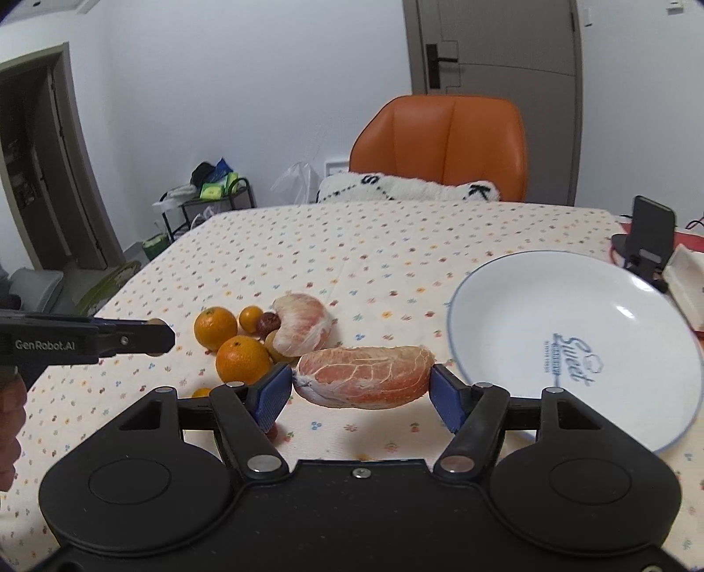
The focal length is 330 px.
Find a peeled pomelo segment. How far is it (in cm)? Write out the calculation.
Position in the image: (363, 378)
Edge pixels: (294, 380), (429, 376)
Span in the image = √((429 − 294)² + (380 − 376)²) = 135 px
Real span ≈ 5.5 cm
Distance = focal length × real span ÷ span in the image = 330 × 5.5 ÷ 135 = 13.4 cm
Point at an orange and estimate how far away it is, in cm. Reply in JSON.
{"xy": [216, 324], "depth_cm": 25.2}
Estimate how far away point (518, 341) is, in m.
0.228
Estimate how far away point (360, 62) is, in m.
1.342
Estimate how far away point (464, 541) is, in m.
0.037
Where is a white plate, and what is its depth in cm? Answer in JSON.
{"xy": [544, 318], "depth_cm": 24.1}
